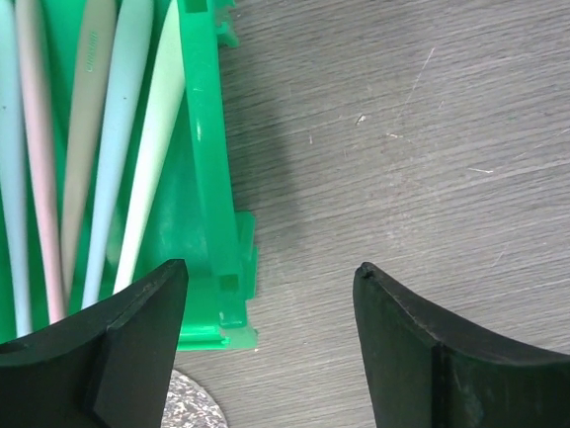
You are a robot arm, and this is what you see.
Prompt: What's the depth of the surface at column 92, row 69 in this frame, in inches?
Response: 7.1 in

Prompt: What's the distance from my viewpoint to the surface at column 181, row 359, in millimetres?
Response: 242 mm

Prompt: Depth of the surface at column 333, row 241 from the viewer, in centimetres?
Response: 22.3 cm

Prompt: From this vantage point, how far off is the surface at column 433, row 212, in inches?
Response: 8.6 in

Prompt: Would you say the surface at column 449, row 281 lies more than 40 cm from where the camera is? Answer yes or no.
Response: No

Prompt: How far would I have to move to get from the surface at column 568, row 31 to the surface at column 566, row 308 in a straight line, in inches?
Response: 5.6 in

